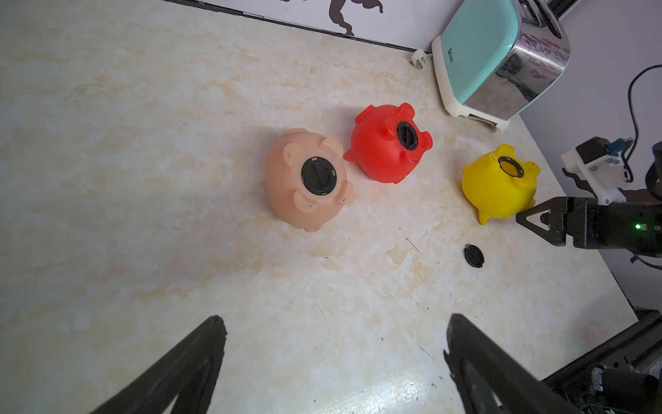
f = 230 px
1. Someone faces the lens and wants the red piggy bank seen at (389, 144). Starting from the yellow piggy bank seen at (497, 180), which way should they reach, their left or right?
right
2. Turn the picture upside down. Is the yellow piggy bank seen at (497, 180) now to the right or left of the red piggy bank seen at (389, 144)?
left
